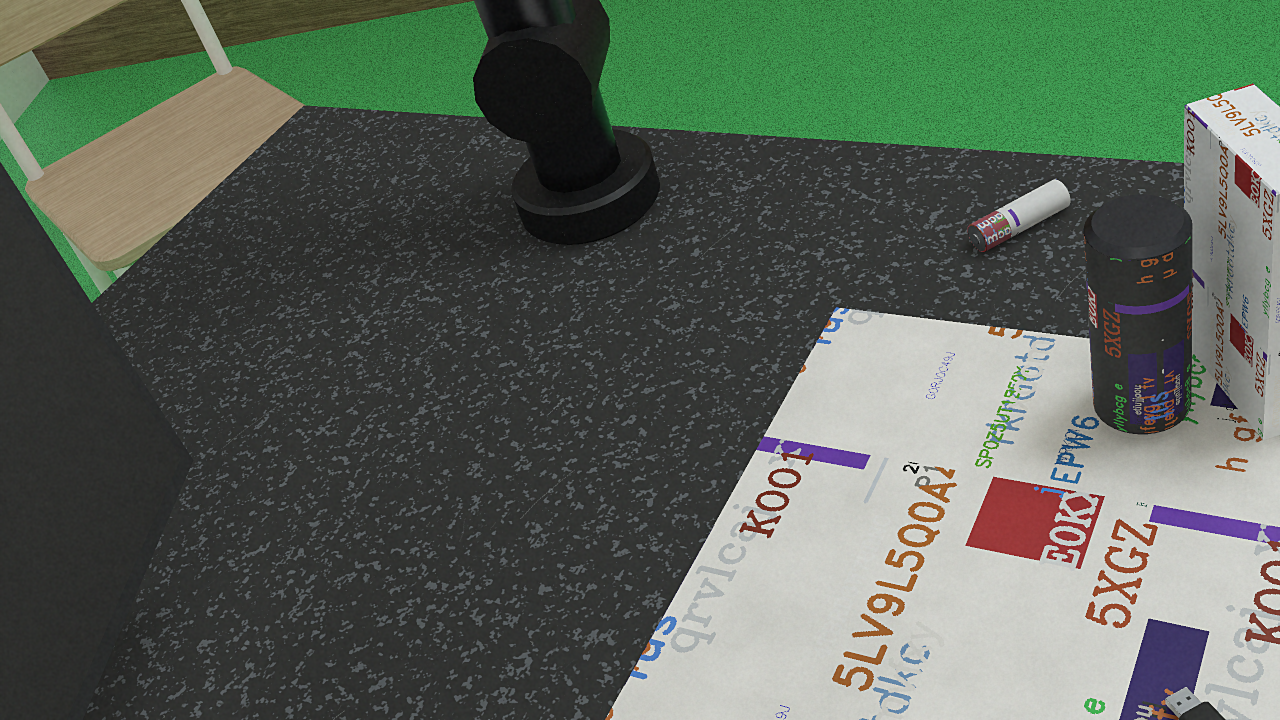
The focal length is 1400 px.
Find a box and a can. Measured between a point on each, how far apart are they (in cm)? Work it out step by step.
Box: pixel (1236, 247), depth ~ 71.9 cm
Can: pixel (1140, 312), depth ~ 72.5 cm
Gap across the image ~ 5.8 cm
Depth gap = 72.5 - 71.9 = 0.6 cm
Straight-line distance = sqrt(gap across the image**2 + depth gap**2) = sqrt(5.8**2 + 0.6**2) = 5.8 cm
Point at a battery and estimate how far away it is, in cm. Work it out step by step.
Location: (1018, 215)
Opposite edges: (971, 241), (1066, 189)
Apparent size = sqrt((1066 - 971)**2 + (241 - 189)**2) = 108 px
True size ~ 7.5 cm
Distance = focal length * true size / apparent size = 1400 * 7.5 / 108 = 97.2 cm
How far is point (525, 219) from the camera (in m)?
1.078
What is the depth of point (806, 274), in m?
0.972
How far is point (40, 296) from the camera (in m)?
0.700
